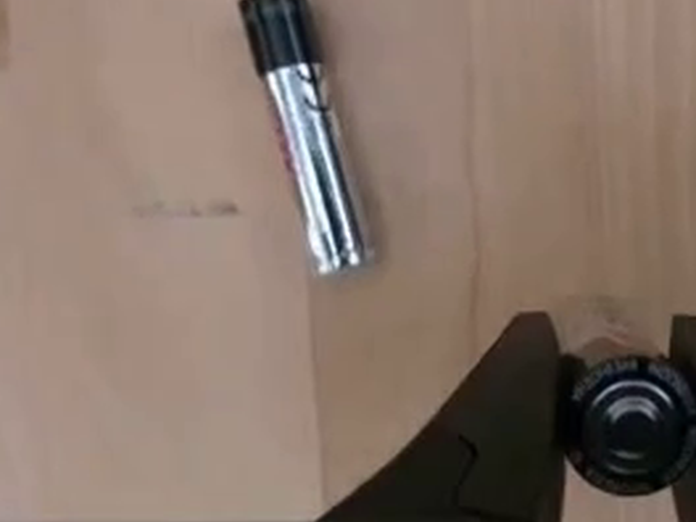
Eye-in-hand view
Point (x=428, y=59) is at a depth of 13.0 cm.
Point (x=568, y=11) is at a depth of 12.3 cm.
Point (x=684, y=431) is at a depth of 8.1 cm.
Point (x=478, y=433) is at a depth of 7.2 cm.
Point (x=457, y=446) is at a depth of 7.0 cm.
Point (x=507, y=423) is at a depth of 7.4 cm.
